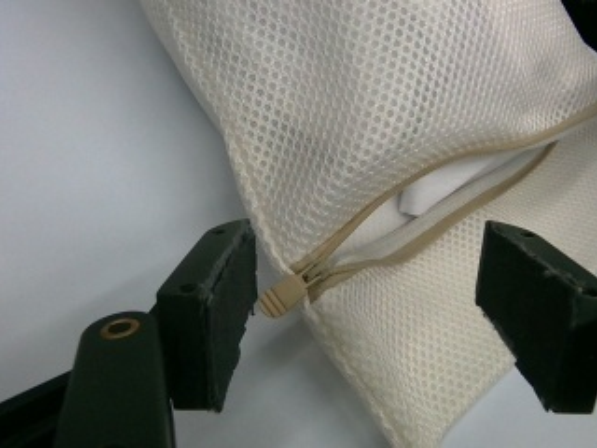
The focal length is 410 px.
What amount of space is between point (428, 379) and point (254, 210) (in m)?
0.100

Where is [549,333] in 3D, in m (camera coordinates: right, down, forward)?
(0.047, 0.021, 0.072)

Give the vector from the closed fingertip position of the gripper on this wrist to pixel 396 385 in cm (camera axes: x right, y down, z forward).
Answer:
(1.7, 5.1, 3.3)

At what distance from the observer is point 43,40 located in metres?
0.210

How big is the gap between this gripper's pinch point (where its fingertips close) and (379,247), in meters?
0.078

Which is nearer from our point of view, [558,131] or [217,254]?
[217,254]

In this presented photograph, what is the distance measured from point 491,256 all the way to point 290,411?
9.8 centimetres

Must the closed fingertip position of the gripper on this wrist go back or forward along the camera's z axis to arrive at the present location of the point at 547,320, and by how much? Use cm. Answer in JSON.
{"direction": "back", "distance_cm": 4.0}

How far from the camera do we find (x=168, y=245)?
17.3 centimetres

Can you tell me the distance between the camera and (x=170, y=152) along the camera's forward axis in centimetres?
19.5

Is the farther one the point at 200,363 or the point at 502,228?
the point at 502,228

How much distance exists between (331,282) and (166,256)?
0.070m

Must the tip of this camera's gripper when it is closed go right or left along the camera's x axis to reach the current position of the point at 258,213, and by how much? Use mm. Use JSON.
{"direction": "left", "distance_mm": 34}

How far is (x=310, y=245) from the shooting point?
0.151 m

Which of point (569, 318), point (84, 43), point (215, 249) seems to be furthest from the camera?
point (84, 43)

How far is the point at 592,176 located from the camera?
24.8cm

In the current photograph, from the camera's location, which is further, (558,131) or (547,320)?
(558,131)

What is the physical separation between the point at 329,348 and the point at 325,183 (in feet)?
0.197

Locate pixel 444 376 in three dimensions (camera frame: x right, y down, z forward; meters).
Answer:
(0.062, 0.065, 0.167)

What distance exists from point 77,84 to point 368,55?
141mm

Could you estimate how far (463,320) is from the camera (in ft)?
0.599

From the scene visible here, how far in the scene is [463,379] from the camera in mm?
168

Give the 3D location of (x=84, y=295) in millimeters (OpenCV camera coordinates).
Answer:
(-79, 27, 156)

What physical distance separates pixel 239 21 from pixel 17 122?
0.352 ft

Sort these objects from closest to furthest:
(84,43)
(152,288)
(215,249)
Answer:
(215,249), (152,288), (84,43)

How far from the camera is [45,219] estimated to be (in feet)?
0.548

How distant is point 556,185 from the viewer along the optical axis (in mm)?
239
